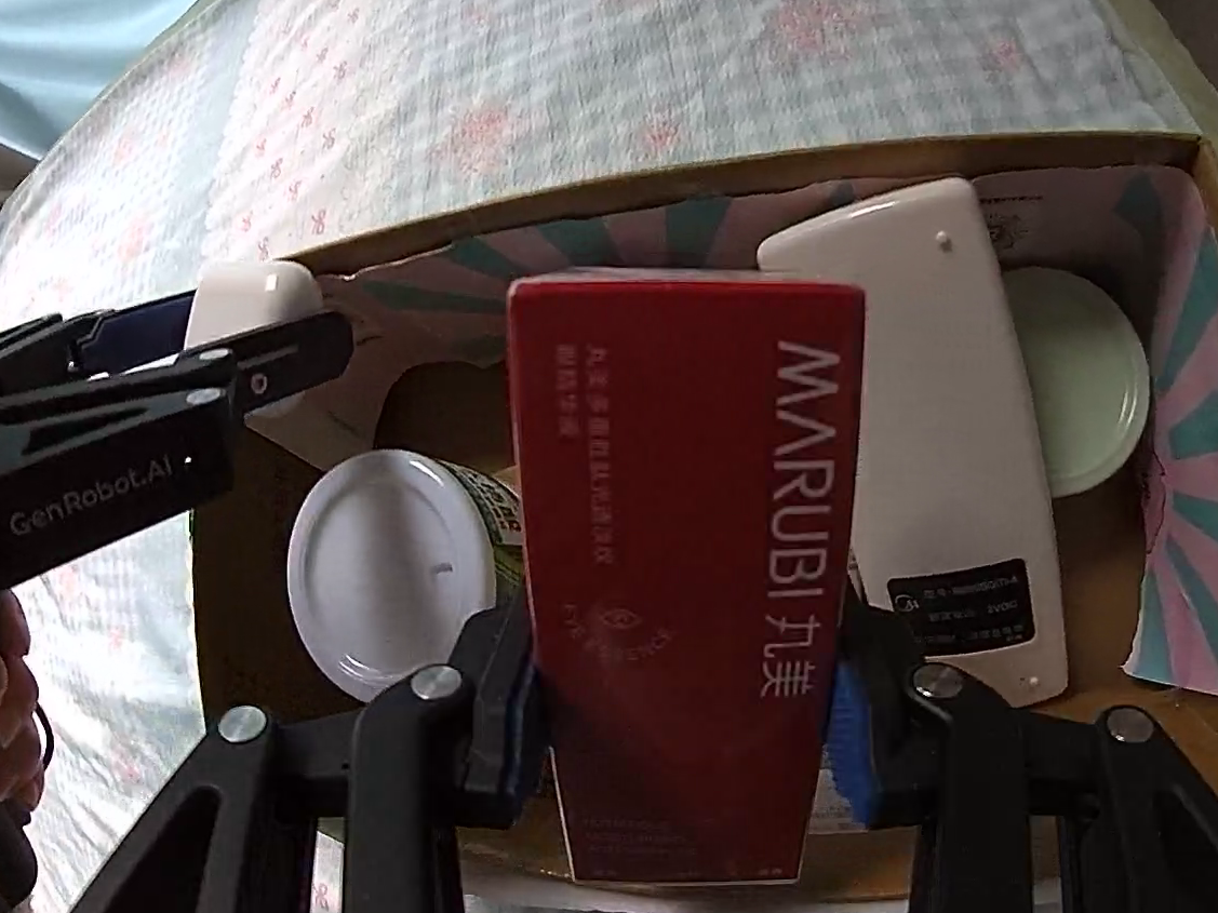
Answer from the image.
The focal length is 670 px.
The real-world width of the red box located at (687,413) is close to 4.2cm.
